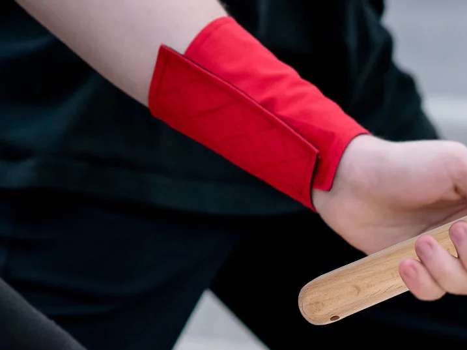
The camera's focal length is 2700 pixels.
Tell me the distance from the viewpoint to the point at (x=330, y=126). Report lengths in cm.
Depth: 156 cm.

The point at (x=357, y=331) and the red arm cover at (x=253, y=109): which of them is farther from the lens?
It's the point at (x=357, y=331).

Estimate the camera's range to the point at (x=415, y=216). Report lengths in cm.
161 cm from the camera.

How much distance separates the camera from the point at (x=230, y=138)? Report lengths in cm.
Around 156 cm.

